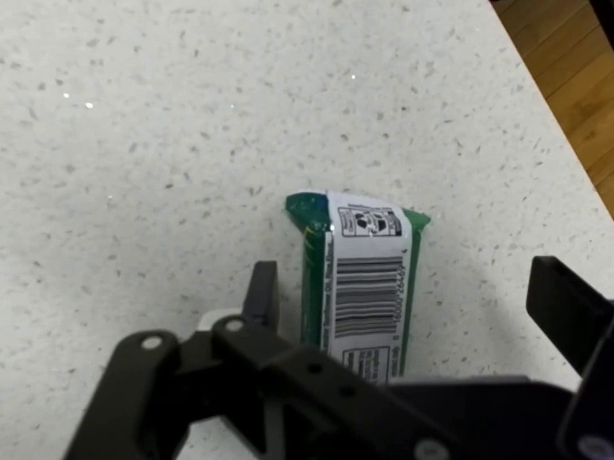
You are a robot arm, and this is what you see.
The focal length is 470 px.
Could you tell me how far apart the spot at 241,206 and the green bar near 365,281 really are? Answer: 55 mm
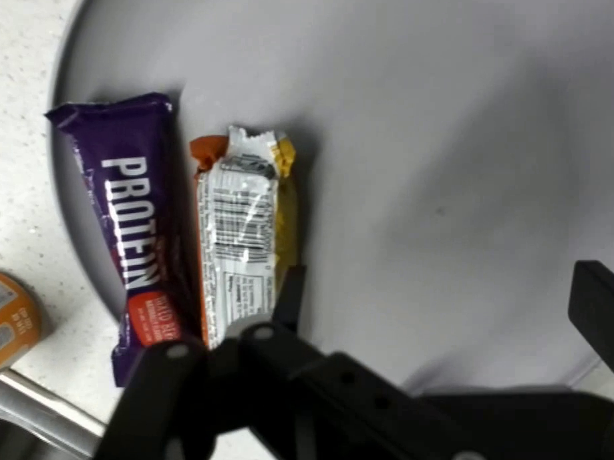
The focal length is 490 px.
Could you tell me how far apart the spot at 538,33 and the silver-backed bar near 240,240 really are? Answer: 141 mm
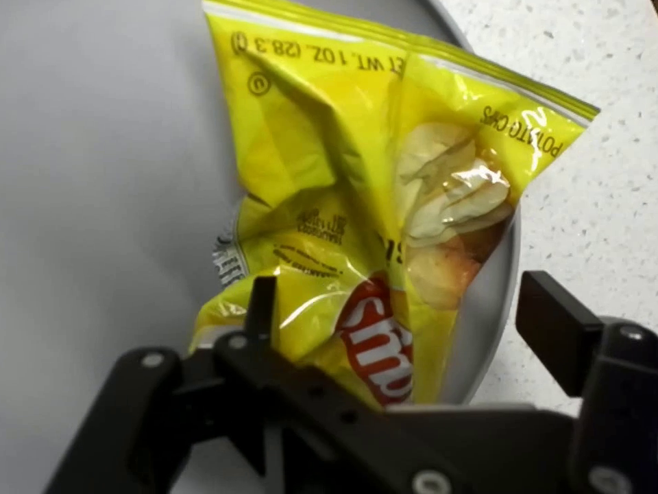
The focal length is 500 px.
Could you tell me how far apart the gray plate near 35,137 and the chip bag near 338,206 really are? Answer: 108 mm
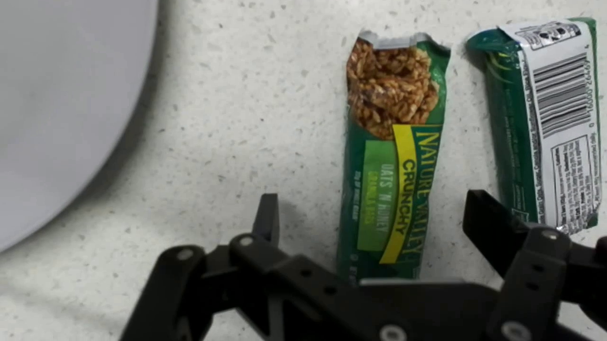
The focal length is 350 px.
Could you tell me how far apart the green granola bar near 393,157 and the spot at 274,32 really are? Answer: 74 mm
